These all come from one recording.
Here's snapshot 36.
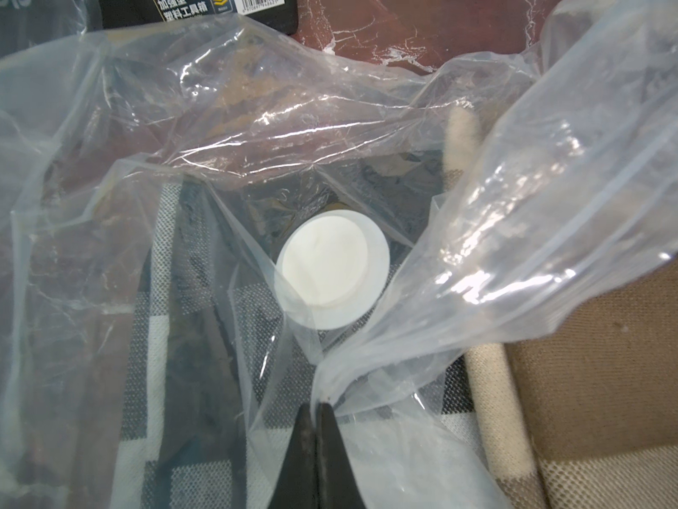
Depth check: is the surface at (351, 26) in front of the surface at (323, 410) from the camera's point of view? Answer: no
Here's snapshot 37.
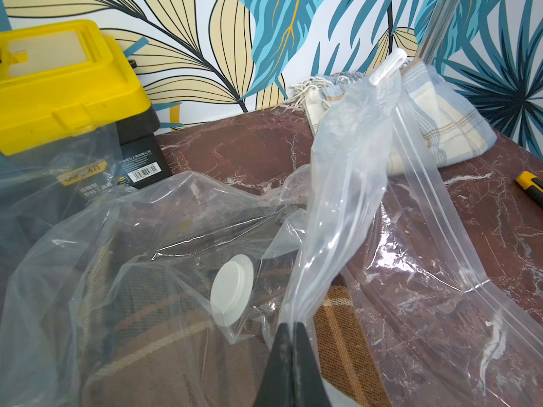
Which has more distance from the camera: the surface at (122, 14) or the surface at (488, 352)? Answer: the surface at (122, 14)
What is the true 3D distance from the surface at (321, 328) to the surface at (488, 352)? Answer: roughly 21.3 cm
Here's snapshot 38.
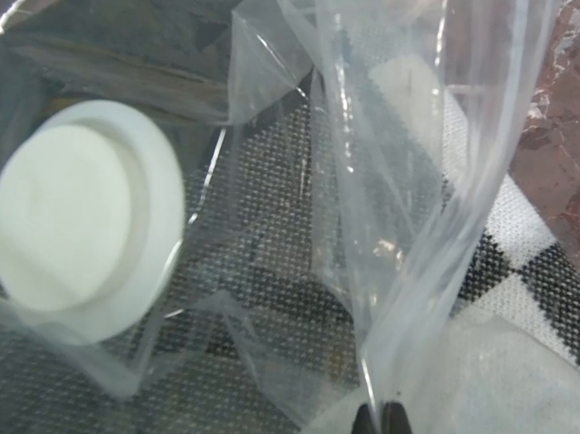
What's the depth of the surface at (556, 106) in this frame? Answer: roughly 14.1 cm
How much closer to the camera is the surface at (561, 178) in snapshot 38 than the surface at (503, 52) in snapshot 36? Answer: 12.9 cm
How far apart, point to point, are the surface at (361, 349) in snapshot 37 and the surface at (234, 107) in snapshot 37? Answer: roughly 49.1 cm
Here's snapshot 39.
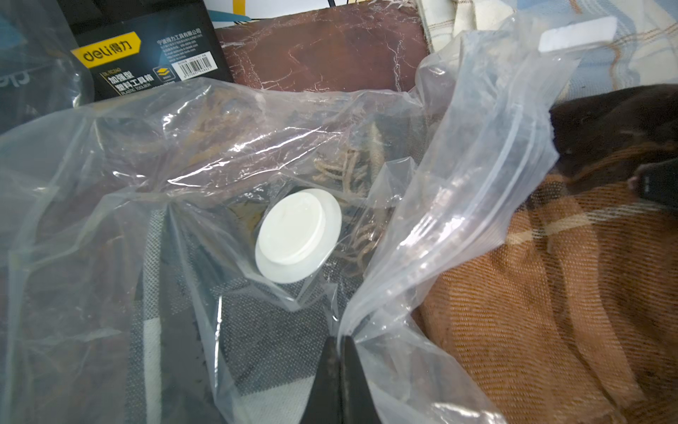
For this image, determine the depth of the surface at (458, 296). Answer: roughly 15.1 cm
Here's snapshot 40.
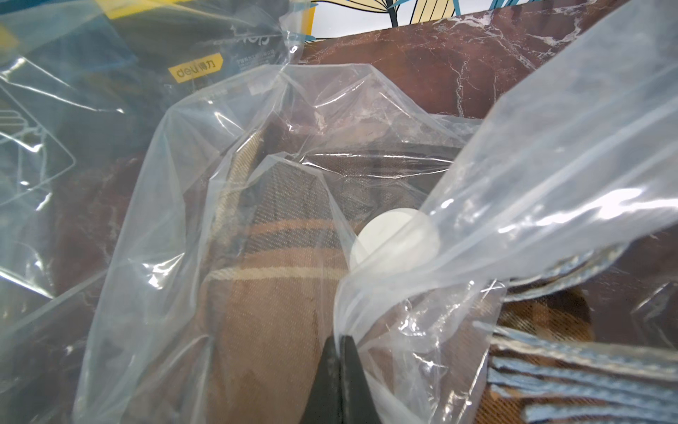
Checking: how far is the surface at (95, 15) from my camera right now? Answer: roughly 18.2 cm
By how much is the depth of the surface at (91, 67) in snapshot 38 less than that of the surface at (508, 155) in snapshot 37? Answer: 25.4 cm
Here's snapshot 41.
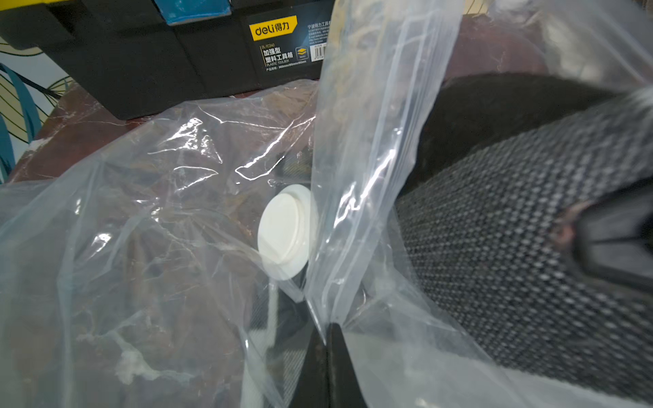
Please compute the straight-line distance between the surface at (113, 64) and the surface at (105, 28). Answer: roughly 3.9 cm
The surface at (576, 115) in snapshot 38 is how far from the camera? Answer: roughly 13.8 cm
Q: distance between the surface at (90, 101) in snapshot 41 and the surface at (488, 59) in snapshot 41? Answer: roughly 58.9 cm
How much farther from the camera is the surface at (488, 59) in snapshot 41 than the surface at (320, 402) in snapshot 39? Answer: 27.3 cm
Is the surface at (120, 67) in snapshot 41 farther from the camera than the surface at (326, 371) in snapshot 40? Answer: yes
